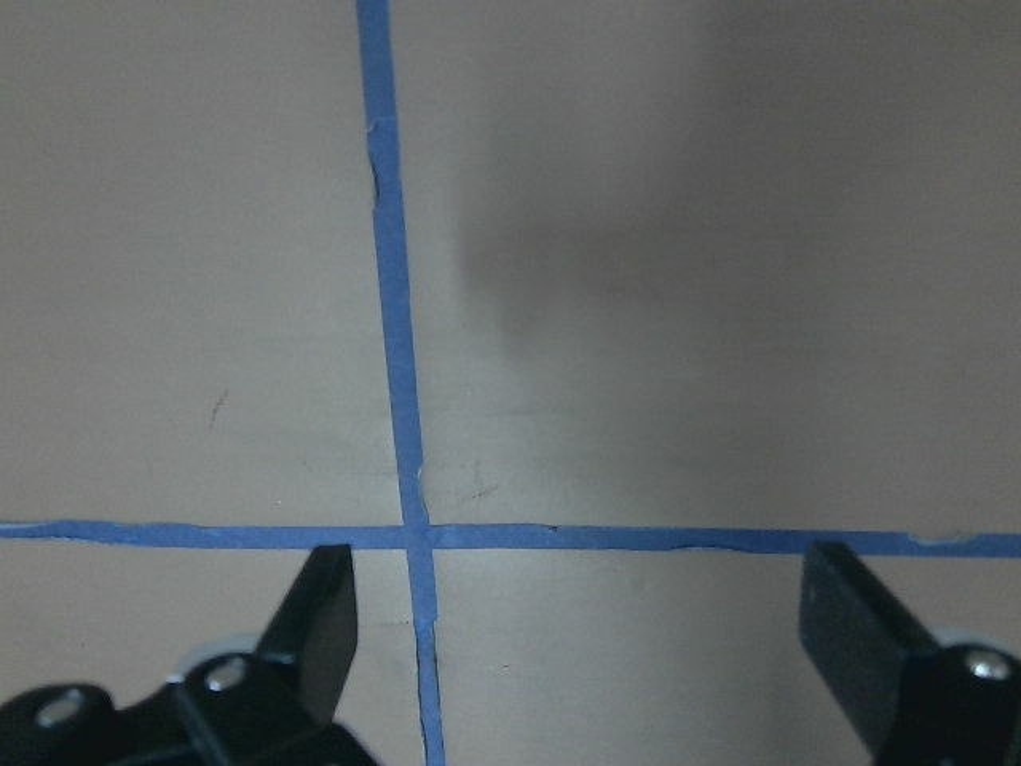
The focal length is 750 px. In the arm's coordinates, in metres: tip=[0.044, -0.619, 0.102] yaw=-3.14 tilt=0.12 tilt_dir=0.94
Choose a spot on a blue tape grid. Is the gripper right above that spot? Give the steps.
Blue tape grid: at (399, 319)
Spot straight below the gripper: (584, 402)
Offset right in the picture: about -0.063 m
Offset up in the picture: about 0.029 m
Picture right, in the arm's axes = (cos(yaw), sin(yaw)) = (cos(-3.14), sin(-3.14)) = (-1.000, -0.002)
Picture up, in the arm's axes = (-sin(yaw), cos(yaw)) = (0.002, -1.000)
Move = offset right * picture right + offset up * picture up = -0.063 * (-1.000, -0.002) + 0.029 * (0.002, -1.000) = (0.063, -0.029) m
New position = tip + move = (0.044, -0.619) + (0.063, -0.029) = (0.107, -0.648) m
Length of the move = sqrt(0.063^2 + (-0.029)^2) = 0.069 m
Lined up (within 0.02 m)? 0.069 >= 0.02, so no
